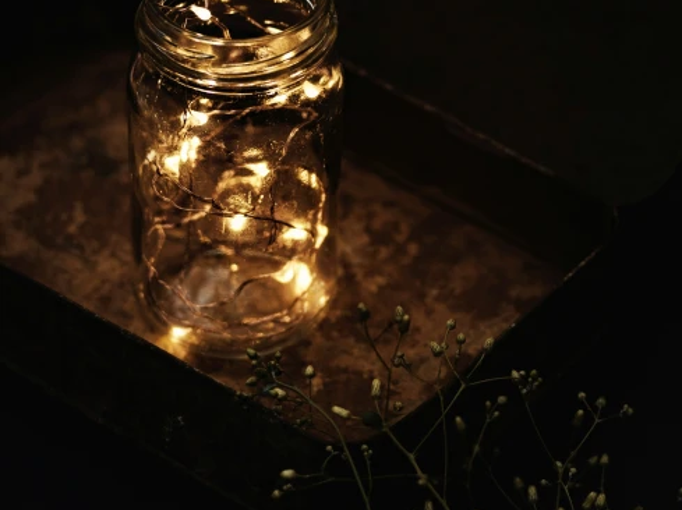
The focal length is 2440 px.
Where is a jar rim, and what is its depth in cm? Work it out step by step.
Position in the image: (237, 50)
Endpoints: (137, 20), (334, 7)
Apparent size = √((334 - 137)² + (20 - 7)²) = 197 px
True size ≈ 7.0 cm
Depth = focal length × true size / apparent size = 2440 × 7.0 / 197 = 86.7 cm
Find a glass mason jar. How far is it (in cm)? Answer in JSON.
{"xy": [237, 142], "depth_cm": 92.2}
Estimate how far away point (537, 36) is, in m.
1.00
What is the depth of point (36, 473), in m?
0.88
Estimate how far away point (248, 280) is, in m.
0.96
